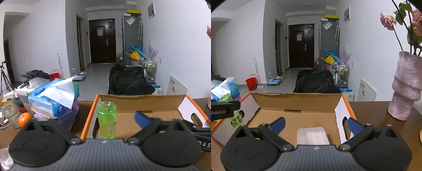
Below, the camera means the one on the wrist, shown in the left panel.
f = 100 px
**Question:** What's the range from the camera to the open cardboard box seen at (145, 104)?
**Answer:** The depth is 30.5 cm.

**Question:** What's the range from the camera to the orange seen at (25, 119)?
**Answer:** The depth is 22.3 cm.

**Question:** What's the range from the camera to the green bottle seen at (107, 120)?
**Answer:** The depth is 13.1 cm.

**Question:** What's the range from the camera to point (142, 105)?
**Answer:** The depth is 30.9 cm.

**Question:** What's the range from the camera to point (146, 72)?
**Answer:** The depth is 171.3 cm.

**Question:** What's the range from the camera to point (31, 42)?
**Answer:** The depth is 210.0 cm.

